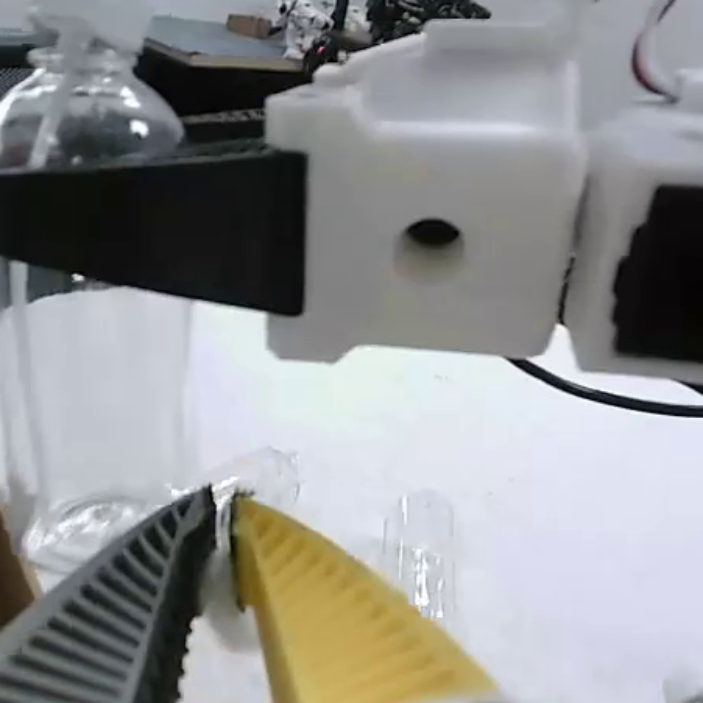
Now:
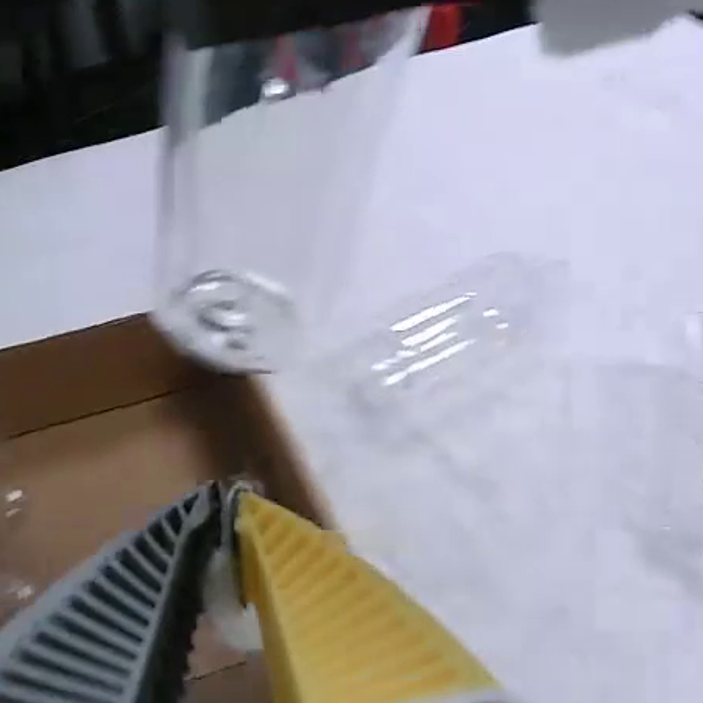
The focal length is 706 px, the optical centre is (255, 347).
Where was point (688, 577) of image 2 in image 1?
hidden
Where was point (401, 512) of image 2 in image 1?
hidden
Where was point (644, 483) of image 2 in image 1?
hidden
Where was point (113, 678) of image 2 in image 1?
on the gripper
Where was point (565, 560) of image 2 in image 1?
hidden
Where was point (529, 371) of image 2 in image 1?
hidden
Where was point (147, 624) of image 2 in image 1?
on the gripper
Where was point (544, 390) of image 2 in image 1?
hidden
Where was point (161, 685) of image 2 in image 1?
on the gripper
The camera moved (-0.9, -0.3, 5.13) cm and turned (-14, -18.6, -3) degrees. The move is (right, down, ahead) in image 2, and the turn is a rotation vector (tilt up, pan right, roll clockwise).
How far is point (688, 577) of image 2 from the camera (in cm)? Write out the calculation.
Match in image 1: hidden, so can't triangulate
Estimated depth ≈ 27.2 cm
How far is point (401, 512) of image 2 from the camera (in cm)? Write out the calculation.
Match in image 1: hidden, so can't triangulate
Estimated depth ≈ 29.6 cm
